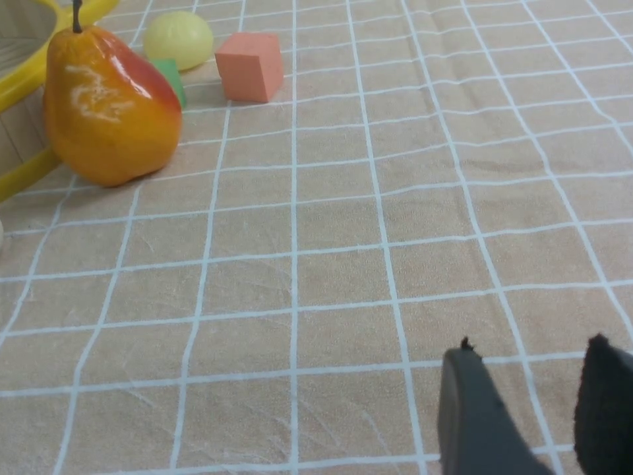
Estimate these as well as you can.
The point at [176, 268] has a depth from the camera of 320 millimetres.
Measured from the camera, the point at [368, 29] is 521 millimetres away.
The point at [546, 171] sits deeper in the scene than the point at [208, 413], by 97 millimetres.
